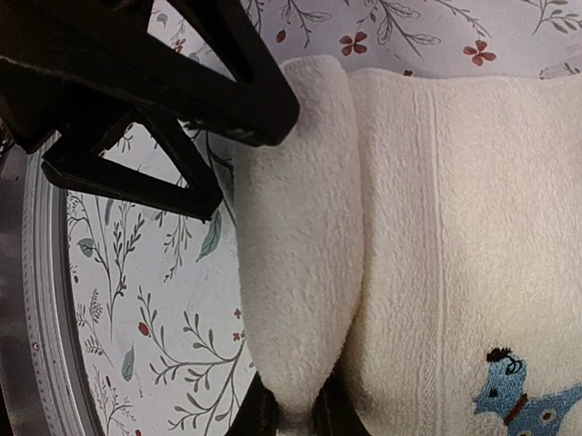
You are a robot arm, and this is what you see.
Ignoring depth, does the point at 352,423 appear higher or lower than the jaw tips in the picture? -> lower
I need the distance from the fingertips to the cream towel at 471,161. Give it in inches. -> ~3.5 inches
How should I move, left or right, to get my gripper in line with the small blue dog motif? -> right
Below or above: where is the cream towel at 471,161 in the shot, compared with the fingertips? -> above
